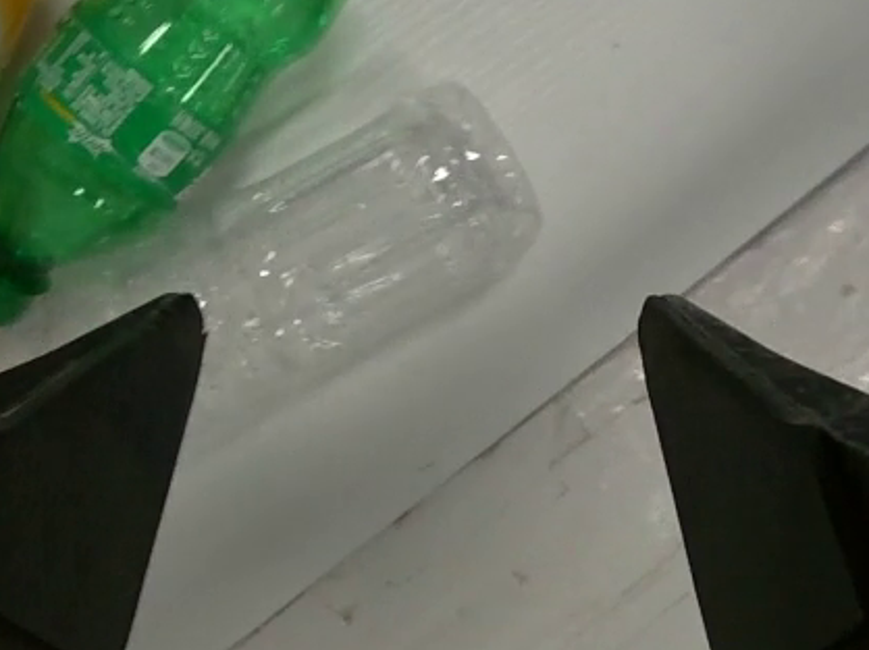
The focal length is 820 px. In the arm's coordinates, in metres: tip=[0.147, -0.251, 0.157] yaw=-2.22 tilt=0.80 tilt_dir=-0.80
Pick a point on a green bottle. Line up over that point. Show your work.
Green bottle: at (148, 75)
Spot straight below the gripper: (371, 225)
Gap right in the picture ≈ -0.065 m
Gap up in the picture ≈ 0.049 m
Picture right, in the arm's axes = (cos(yaw), sin(yaw)) = (cos(-2.22), sin(-2.22)) = (-0.605, -0.797)
Picture up, in the arm's axes = (-sin(yaw), cos(yaw)) = (0.797, -0.605)
Move = gap right × picture right + gap up × picture up = -0.065 × (-0.605, -0.797) + 0.049 × (0.797, -0.605) = (0.078, 0.022) m
Target = tip + move = (0.147, -0.251) + (0.078, 0.022) = (0.225, -0.229) m
Distance to move = √(0.078² + 0.022²) = 0.081 m
Lined up to begin with (within 0.02 m)? 0.081 ≥ 0.02, so no
